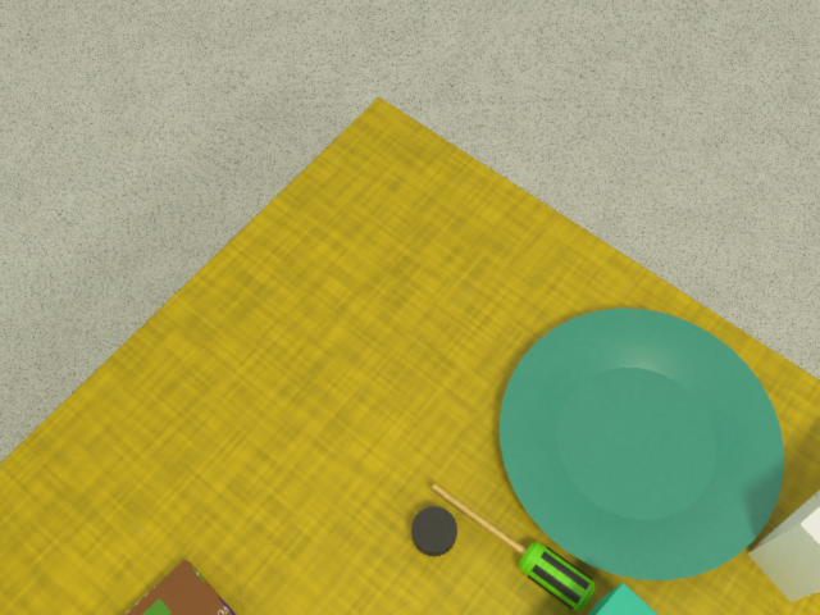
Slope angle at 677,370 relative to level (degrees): 21
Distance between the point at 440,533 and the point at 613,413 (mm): 162
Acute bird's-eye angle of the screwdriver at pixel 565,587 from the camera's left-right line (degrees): 36
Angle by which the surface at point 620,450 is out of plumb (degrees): 90
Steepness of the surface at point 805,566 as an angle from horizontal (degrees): 90
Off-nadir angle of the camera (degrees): 26
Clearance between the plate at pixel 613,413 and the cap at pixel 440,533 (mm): 47
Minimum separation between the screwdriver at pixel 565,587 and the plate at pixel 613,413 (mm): 5
